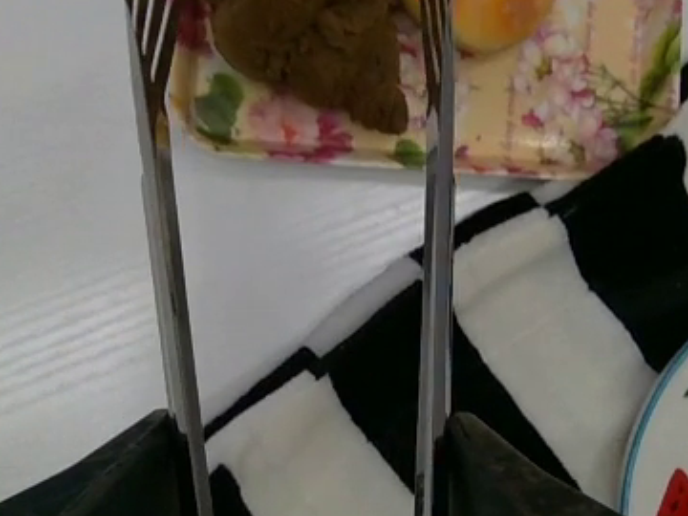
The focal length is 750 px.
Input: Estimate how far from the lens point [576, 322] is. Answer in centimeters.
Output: 32.0 cm.
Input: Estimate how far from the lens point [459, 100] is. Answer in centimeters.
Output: 32.2 cm.
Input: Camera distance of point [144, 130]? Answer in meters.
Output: 0.301 m.
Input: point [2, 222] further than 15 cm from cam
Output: Yes.
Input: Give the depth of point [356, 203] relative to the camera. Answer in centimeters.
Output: 31.5 cm.
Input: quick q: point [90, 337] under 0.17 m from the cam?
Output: No.
